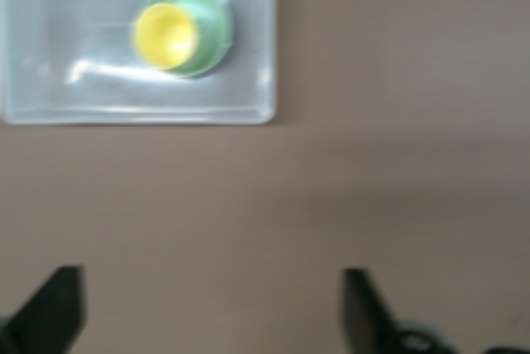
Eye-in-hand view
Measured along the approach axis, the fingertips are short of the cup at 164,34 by 39.4 cm.
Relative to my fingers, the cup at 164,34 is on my left.
